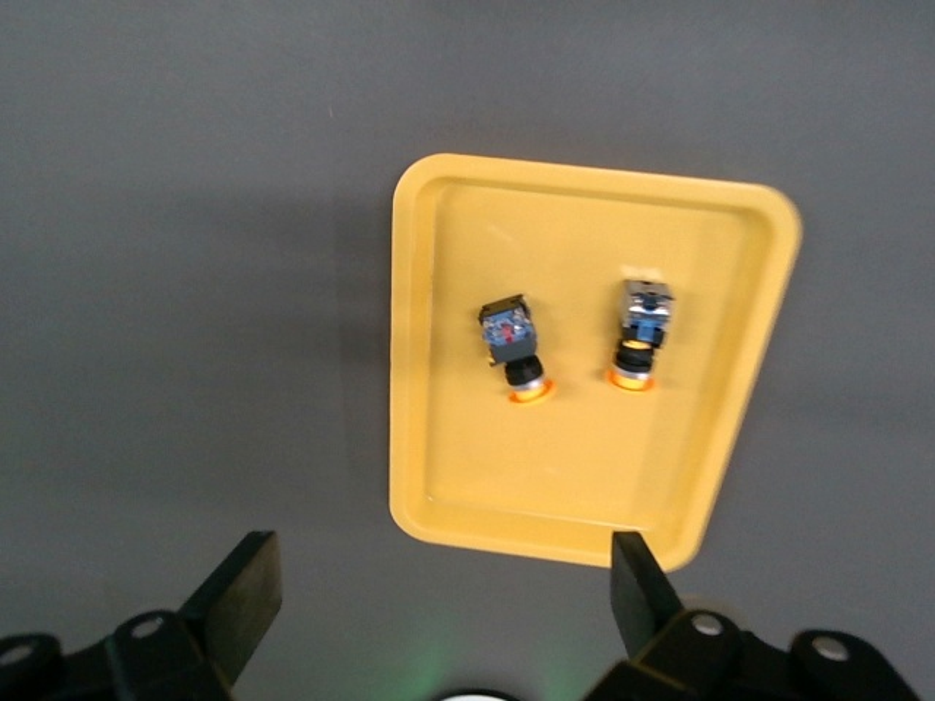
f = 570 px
What depth would a depth sensor at the camera report for the yellow tray seen at (491, 473)? Give it in centimetres. No need to be exact. Leave out the unit. Answer: 50
Before I do anything, I need to know how wide the yellow tray seen at (491, 473) is. Give it in centimetres. No need to be exact. Leave out the unit. Answer: 27
